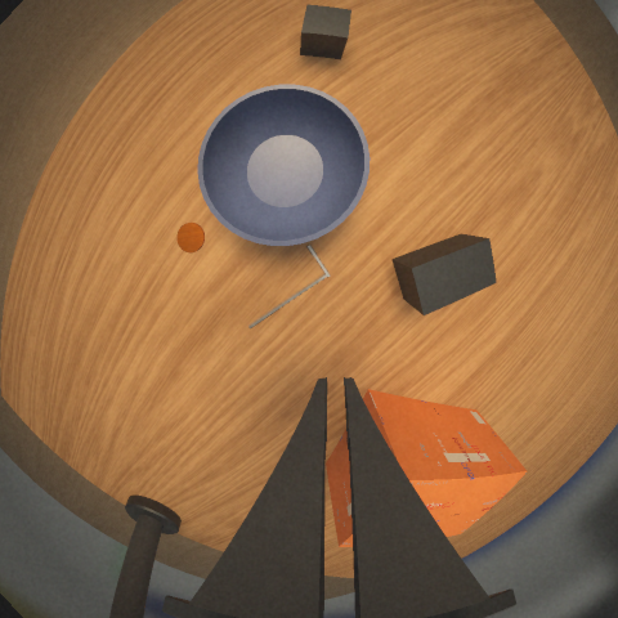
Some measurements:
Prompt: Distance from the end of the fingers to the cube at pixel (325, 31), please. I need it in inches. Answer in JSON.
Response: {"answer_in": 8.2}

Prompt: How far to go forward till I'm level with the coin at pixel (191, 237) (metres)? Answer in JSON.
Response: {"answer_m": 0.073}

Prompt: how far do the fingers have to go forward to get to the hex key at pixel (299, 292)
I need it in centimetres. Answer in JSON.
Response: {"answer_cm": 7.5}

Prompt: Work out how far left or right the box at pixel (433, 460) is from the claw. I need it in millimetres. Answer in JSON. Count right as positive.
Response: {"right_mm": 68}

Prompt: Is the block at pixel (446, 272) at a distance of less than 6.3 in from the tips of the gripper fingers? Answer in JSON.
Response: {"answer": true}

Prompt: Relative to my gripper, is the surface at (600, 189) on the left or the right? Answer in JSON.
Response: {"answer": "right"}

